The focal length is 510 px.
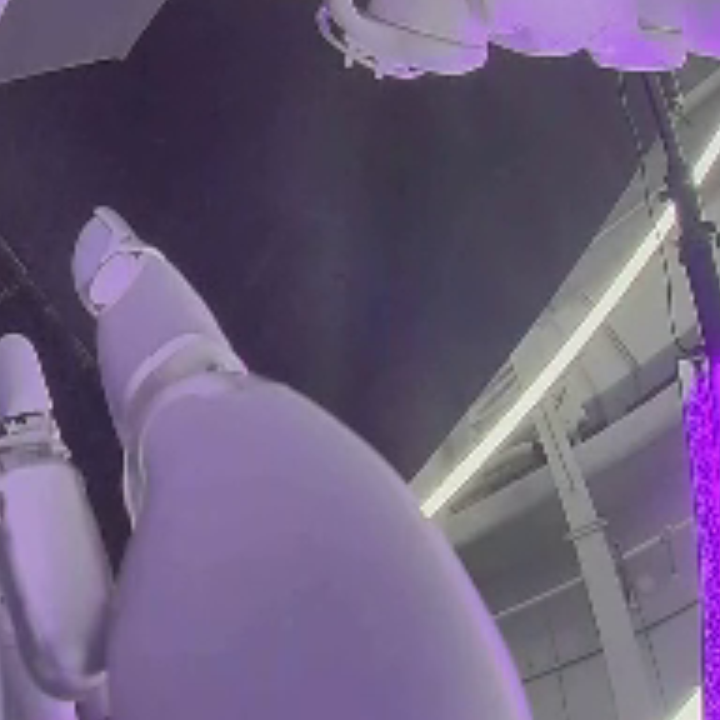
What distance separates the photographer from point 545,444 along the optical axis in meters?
3.107

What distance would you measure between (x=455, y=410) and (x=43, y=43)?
1.252 m

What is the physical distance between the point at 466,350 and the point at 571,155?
21.08 inches

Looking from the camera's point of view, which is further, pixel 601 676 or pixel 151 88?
pixel 601 676

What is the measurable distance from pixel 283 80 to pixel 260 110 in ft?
0.237

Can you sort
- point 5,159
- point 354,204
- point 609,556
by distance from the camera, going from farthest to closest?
point 609,556 → point 354,204 → point 5,159

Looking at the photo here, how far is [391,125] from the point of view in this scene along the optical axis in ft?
3.848

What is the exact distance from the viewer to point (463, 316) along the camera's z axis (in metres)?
1.401

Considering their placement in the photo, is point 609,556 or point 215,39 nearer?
point 215,39

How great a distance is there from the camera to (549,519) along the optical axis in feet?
10.203

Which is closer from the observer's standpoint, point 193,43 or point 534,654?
point 193,43

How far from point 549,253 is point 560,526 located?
2.001 metres

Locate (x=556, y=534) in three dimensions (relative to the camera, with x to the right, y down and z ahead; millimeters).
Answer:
(1240, 790, 3038)

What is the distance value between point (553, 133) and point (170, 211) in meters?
1.017

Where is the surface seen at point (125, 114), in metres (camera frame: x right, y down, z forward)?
(-0.446, -0.419, 0.924)

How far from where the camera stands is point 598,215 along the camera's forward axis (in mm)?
1487

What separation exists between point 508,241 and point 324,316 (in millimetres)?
540

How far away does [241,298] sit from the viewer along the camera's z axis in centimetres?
115.0

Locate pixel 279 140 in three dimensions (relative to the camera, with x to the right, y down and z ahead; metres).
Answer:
(-0.156, -0.384, 1.079)

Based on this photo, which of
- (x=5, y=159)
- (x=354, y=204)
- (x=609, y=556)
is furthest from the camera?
(x=609, y=556)

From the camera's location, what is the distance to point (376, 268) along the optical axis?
49.68 inches

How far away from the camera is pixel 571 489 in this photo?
9.271 ft

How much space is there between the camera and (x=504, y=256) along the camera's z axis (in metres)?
1.402
